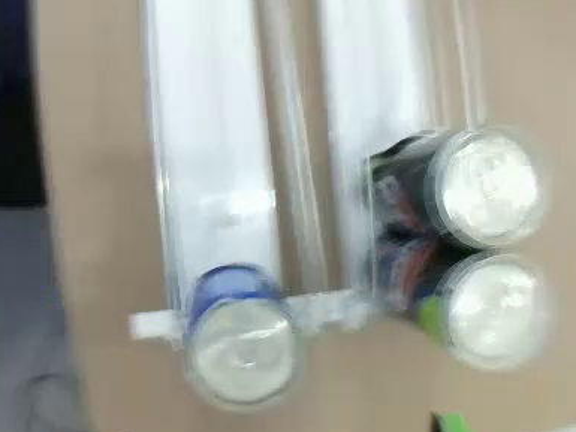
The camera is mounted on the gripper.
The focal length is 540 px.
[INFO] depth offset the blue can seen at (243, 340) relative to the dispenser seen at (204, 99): -128 mm
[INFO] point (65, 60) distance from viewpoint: 337 mm
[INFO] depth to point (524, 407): 400 mm
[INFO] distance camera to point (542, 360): 401 mm
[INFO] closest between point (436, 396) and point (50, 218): Point (436, 396)
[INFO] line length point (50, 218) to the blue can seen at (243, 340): 1132 mm
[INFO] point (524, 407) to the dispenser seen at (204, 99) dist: 346 mm
